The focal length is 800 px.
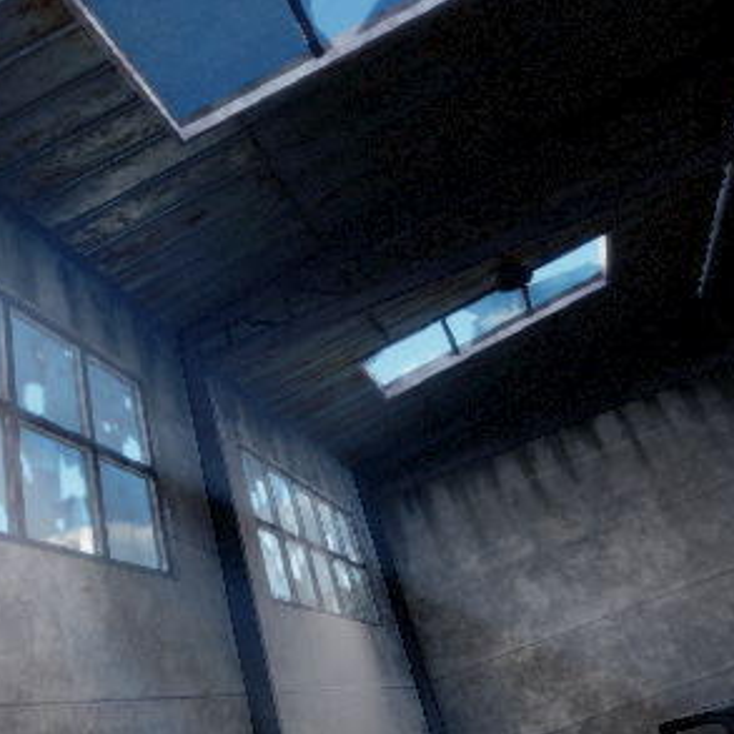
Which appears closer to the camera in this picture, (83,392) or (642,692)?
(83,392)

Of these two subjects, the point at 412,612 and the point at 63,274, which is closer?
the point at 63,274

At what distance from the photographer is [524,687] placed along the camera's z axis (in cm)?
1533

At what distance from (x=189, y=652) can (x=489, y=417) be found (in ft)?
34.2

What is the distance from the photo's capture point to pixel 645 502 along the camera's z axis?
15728 millimetres

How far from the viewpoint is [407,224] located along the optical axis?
31.3 feet

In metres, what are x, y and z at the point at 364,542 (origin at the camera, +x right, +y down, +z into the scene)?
(-0.07, 3.15, 15.88)

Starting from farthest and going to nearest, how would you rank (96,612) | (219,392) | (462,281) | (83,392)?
(462,281)
(219,392)
(83,392)
(96,612)

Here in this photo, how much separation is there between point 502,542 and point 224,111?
11.4 metres

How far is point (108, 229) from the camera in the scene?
7.79m

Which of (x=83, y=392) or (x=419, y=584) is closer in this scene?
(x=83, y=392)

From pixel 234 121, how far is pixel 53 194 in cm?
176

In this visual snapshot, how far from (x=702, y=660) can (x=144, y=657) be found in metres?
11.3

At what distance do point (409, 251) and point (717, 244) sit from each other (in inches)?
261

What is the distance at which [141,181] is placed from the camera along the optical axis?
291 inches

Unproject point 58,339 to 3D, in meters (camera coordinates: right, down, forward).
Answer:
(-2.76, -0.30, 7.19)

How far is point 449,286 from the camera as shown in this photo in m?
11.8

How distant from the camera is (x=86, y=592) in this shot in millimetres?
6174

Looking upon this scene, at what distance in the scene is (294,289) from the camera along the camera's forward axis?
9648 mm

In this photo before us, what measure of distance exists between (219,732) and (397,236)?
5365 millimetres

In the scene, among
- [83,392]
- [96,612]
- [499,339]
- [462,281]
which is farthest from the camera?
[499,339]

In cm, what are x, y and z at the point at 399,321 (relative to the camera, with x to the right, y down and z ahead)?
(47, -76, 1211)

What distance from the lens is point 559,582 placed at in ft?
51.5
